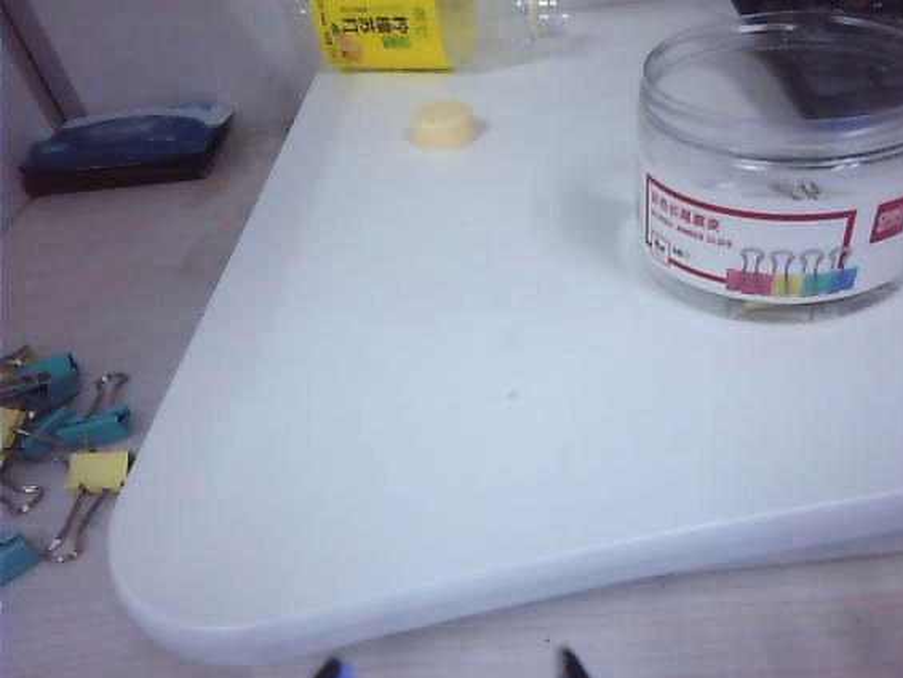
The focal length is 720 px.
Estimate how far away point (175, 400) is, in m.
0.250
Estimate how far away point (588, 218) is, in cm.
30.9
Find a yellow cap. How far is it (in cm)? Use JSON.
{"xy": [443, 123], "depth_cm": 37.1}
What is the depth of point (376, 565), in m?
0.191
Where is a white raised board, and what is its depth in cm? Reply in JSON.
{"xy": [480, 416], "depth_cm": 22.8}
